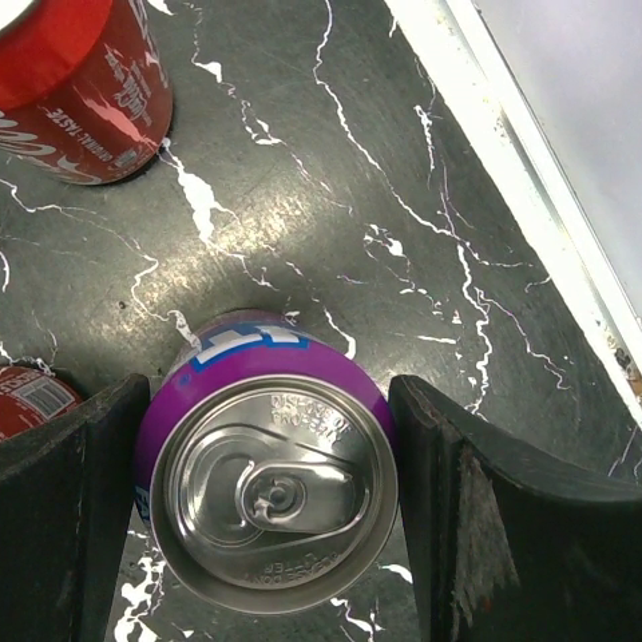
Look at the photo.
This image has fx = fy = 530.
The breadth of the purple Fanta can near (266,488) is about 6.0 cm.
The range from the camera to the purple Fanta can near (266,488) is 11.0 cm.
